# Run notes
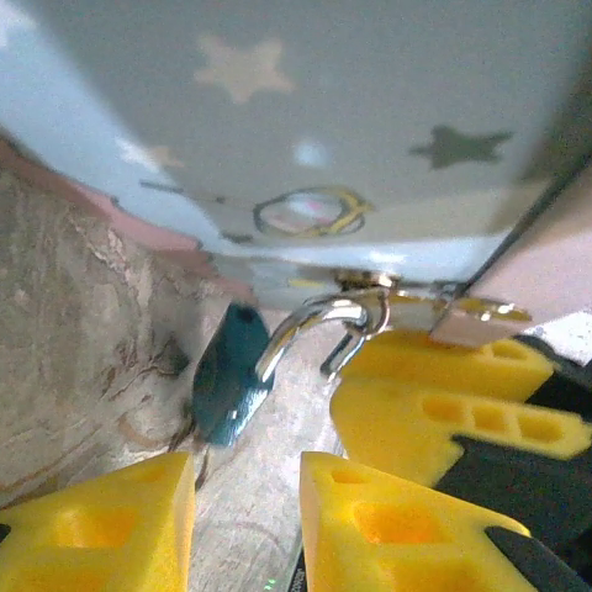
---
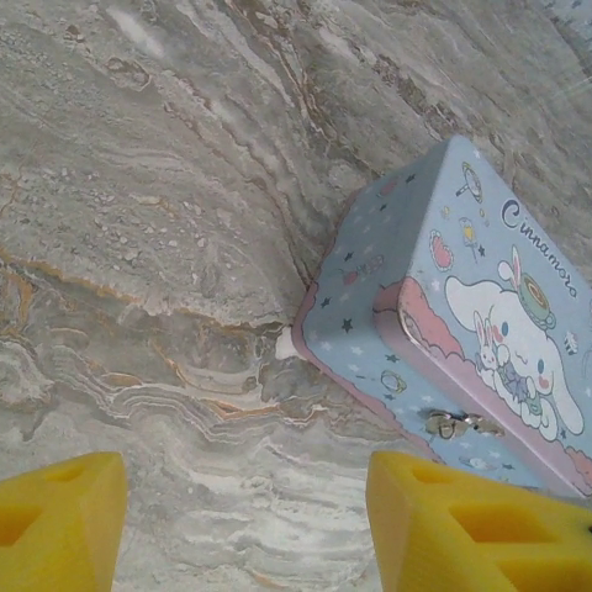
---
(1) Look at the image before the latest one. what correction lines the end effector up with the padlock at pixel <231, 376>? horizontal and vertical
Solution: 0.3cm to the left; 1.0cm up
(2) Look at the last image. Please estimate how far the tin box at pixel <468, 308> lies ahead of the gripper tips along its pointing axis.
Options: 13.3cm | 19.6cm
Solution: 13.3cm
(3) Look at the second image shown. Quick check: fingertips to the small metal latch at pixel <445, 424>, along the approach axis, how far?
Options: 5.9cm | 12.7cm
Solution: 12.7cm
